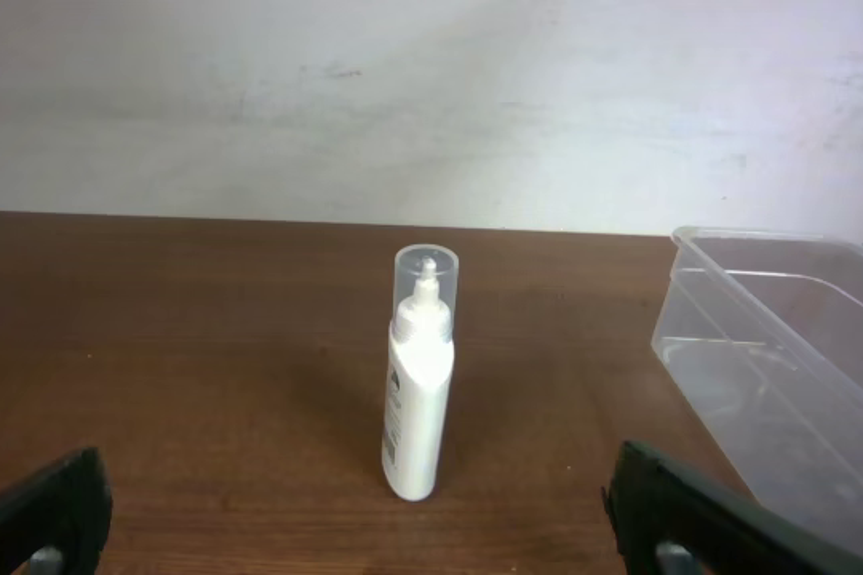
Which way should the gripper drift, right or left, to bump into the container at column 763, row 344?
Right.
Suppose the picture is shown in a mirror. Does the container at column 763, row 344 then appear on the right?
No.
